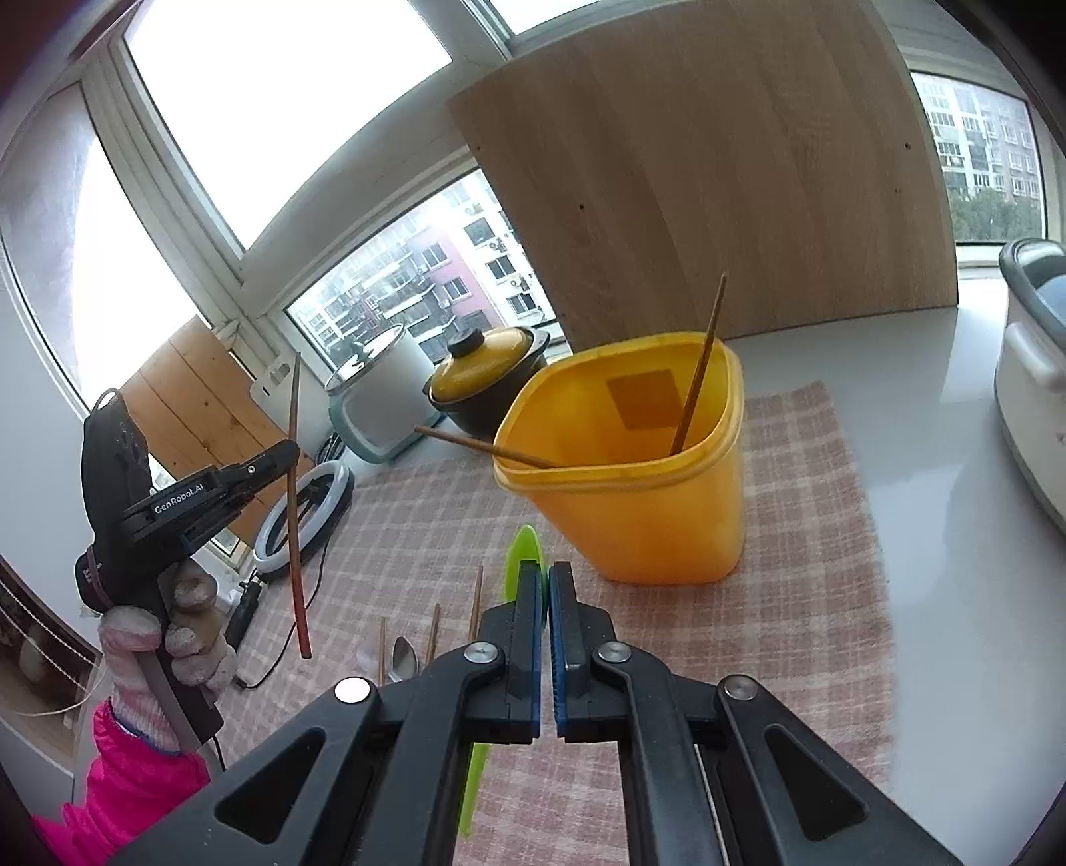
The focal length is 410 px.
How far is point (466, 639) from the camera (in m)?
0.332
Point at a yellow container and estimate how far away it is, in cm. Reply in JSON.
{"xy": [633, 479], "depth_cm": 18.2}
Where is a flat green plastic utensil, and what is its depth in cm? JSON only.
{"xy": [522, 553], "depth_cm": 12.9}
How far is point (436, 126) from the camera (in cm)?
38.0
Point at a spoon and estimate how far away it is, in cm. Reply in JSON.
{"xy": [405, 657], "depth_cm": 33.8}
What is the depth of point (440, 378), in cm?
52.1
